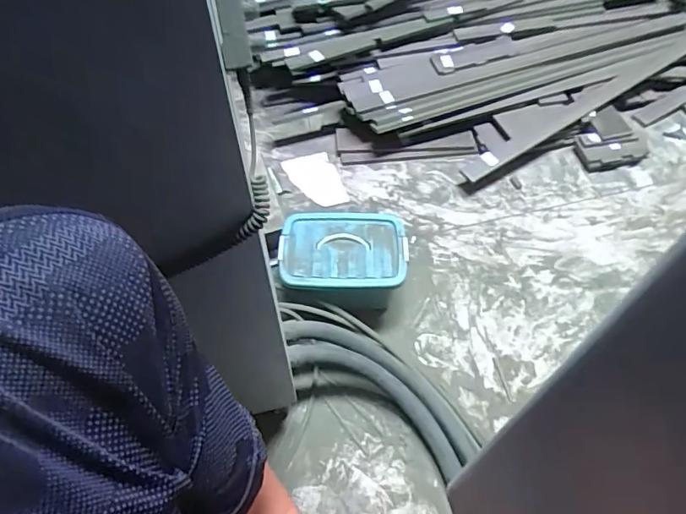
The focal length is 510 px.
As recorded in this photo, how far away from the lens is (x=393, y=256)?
1.730m

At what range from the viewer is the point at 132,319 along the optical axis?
9.49 inches

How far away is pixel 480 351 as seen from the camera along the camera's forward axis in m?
1.780

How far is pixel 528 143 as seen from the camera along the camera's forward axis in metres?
2.289

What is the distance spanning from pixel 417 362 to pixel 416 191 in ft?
2.682

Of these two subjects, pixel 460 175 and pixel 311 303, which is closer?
pixel 311 303

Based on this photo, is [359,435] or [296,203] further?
[296,203]

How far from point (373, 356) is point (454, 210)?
0.808 metres

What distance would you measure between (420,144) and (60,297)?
2241 mm

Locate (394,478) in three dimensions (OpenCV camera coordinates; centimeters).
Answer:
(15.3, 66.1, 153.4)

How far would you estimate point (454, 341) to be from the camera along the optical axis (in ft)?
5.922

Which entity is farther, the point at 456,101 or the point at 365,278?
the point at 456,101

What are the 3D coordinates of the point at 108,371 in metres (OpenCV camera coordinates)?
(-0.103, 0.050, 0.225)

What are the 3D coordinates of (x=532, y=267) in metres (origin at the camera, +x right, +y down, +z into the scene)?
(0.745, 0.041, 2.015)

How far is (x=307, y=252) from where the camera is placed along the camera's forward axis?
1718 millimetres

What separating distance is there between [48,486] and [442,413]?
1.492 m

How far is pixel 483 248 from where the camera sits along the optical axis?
79.87 inches

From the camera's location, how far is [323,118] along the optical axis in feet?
7.957

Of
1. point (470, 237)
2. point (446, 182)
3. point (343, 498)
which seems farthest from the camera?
point (446, 182)

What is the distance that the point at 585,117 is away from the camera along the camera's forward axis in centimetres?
242.1

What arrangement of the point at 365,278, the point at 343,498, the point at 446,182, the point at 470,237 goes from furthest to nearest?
the point at 446,182
the point at 470,237
the point at 365,278
the point at 343,498

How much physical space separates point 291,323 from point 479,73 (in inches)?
61.23

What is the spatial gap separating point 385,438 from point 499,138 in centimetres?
138.1
